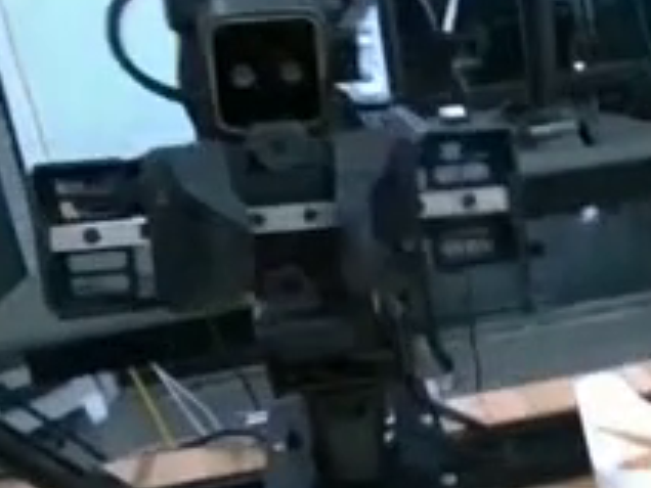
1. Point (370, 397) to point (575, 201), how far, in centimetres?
49.2 centimetres.
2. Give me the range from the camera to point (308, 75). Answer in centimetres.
39.8 centimetres.
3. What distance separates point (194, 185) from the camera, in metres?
0.357 metres.
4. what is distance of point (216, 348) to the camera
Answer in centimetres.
101.7 centimetres.
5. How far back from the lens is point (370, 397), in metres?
0.615 metres.
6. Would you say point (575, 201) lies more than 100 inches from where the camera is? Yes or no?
No.
